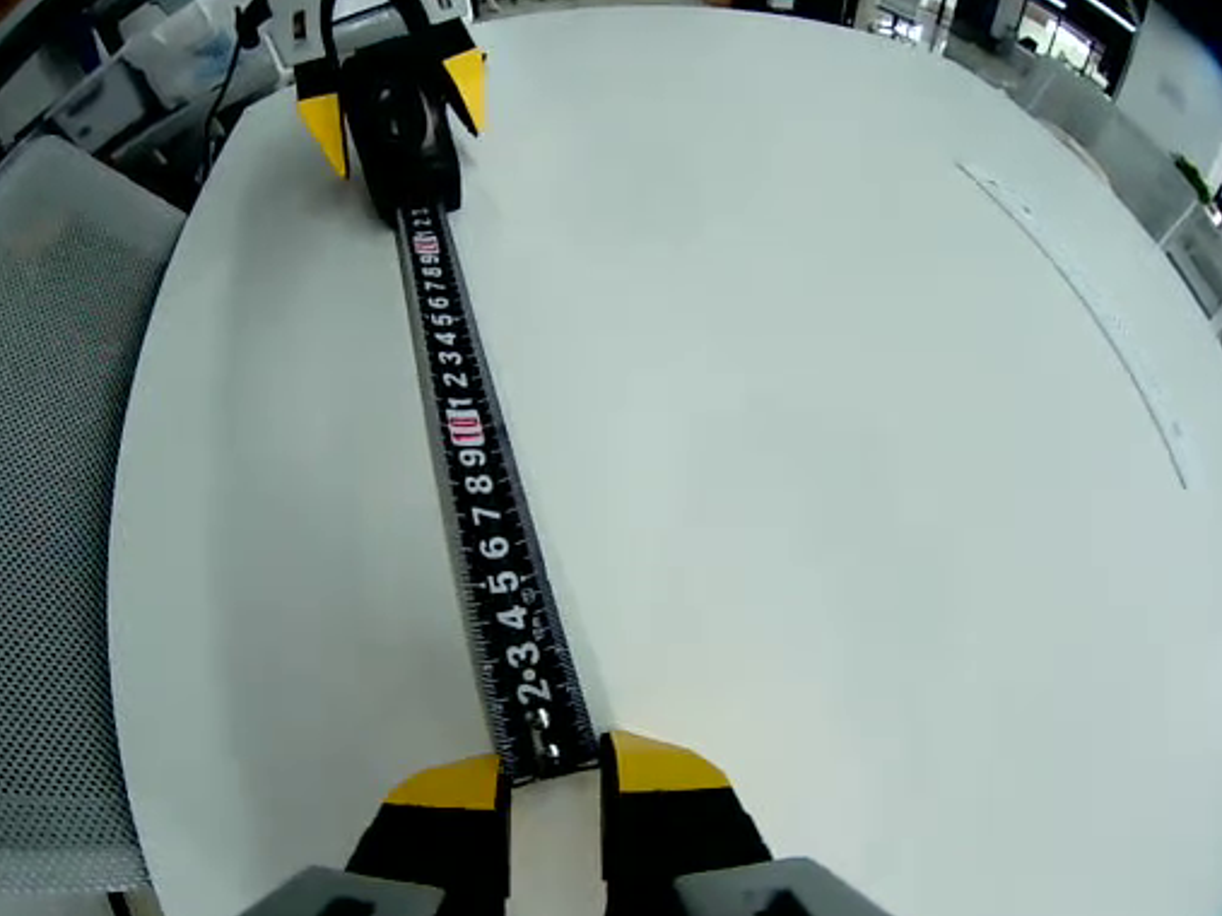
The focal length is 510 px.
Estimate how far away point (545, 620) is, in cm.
12.5
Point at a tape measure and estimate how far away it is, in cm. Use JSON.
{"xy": [529, 680], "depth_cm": 11.7}
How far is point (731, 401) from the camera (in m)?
0.165
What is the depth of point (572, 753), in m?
0.109
